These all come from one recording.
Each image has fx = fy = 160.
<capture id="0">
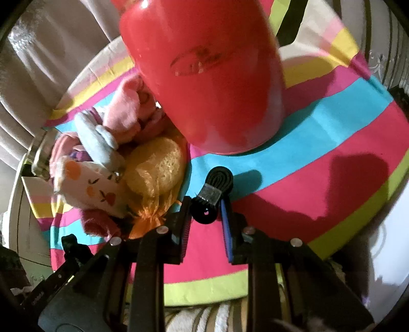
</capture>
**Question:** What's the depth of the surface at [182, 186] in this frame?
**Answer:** 16.0 centimetres

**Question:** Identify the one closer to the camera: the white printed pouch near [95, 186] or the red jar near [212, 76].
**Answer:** the red jar

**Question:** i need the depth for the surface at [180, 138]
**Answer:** 18.0 centimetres

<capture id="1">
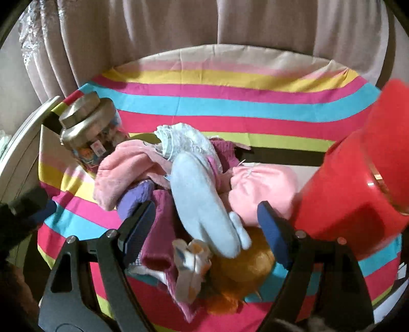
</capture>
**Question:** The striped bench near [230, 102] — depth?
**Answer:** 42.1 centimetres

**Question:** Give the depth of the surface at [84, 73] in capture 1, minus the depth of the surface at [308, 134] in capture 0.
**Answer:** 20.9 centimetres

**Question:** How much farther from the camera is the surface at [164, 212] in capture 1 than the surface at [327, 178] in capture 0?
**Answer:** 5.2 centimetres

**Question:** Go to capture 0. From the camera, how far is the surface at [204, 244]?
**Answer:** 12.3 centimetres

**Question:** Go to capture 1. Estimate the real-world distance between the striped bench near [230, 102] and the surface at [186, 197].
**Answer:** 35.1 centimetres

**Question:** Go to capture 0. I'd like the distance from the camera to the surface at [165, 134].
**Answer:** 18.4 centimetres

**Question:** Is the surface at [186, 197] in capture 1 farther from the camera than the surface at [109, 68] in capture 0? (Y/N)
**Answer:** N

